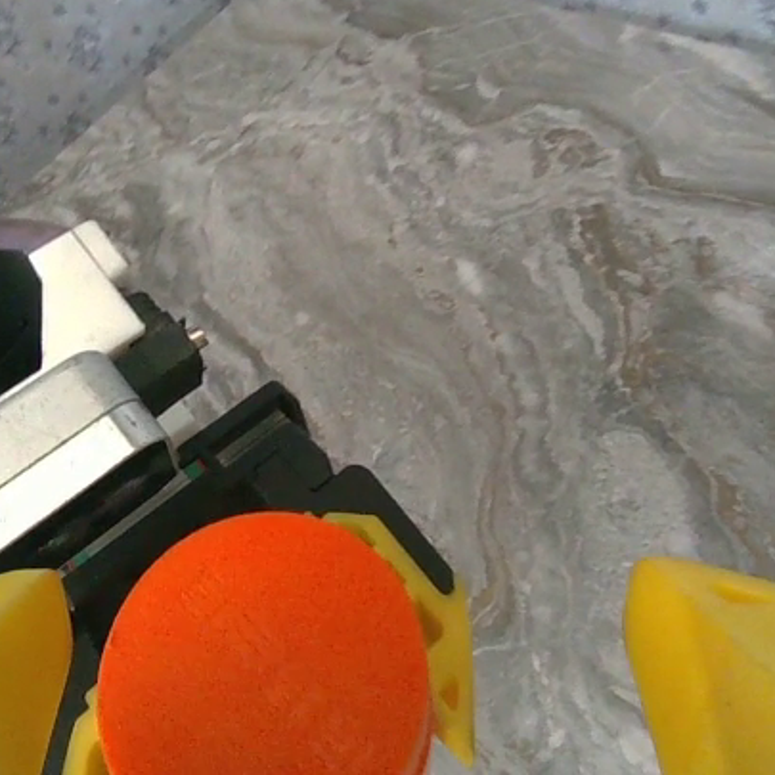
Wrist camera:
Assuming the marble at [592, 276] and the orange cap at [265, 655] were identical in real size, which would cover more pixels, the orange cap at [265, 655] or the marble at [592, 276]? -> the orange cap
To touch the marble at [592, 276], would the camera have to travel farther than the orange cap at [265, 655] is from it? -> yes
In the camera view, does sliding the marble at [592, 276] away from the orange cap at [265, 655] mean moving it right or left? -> right
